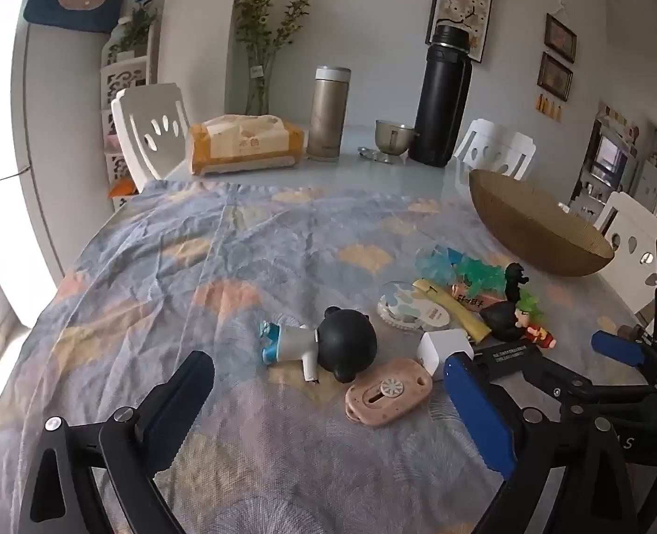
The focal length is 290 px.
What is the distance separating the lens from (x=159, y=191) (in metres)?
0.350

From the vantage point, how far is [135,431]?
0.057 meters

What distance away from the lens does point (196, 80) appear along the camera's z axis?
688 millimetres

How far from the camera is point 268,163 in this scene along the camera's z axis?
1.497 ft

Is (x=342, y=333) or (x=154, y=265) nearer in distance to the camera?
(x=342, y=333)

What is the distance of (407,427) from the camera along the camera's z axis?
0.472 ft

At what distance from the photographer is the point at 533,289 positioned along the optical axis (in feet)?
0.917

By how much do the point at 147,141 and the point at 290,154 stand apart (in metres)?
0.368

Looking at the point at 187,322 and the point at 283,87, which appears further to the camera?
the point at 283,87

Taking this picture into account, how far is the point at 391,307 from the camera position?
0.683 feet

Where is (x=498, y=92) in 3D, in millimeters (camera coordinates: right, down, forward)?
(759, -782, 945)

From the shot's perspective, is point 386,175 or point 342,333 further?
point 386,175

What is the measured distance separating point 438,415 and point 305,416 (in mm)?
82

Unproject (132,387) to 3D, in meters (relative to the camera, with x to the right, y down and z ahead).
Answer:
(-0.117, 0.072, 0.133)

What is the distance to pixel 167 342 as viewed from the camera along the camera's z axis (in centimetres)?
16.6

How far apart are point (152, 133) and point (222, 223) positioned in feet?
1.569

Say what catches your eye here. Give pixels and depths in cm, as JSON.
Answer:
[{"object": "black-headed figurine", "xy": [325, 346], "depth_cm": 16.0}, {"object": "white charger", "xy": [444, 348], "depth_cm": 16.4}, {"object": "pink oval gadget", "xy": [388, 395], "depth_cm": 15.2}, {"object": "patterned cloth", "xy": [189, 264], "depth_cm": 23.4}, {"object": "brown ribbed bowl", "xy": [536, 236], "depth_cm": 26.1}]

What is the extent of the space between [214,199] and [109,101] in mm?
934
